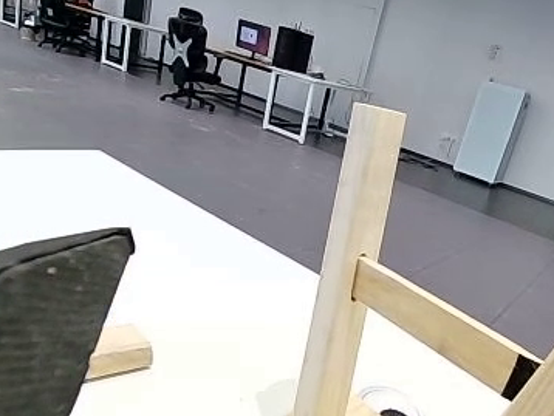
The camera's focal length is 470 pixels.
Query: Report the point-to-point distance between the standing legs at pixel (x=341, y=272) and the spot at (x=352, y=223). Report lengths in m. Format: JSON
Result: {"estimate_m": 0.031}
Query: Report the point-to-point distance between the spot at (x=150, y=410) and the spot at (x=477, y=359). Report lengths in m. Format: JSON
Result: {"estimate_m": 0.218}
Query: Report the point-to-point distance between the spot at (x=68, y=158) and the spot at (x=33, y=402). Report lengths in m. Format: JSON
Result: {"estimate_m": 0.796}
Query: Report the point-to-point distance between the spot at (x=516, y=407) and the spot at (x=249, y=410). Report lengths in m. Format: JSON
Result: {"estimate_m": 0.198}
Query: From the camera, how far is the standing legs at pixel (x=341, y=272), in m? Format: JSON
Result: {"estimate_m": 0.277}
Query: The spot at (x=249, y=410) or the spot at (x=33, y=402): which one is farther away from the camera? Format: JSON
Result: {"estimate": "spot at (x=249, y=410)"}
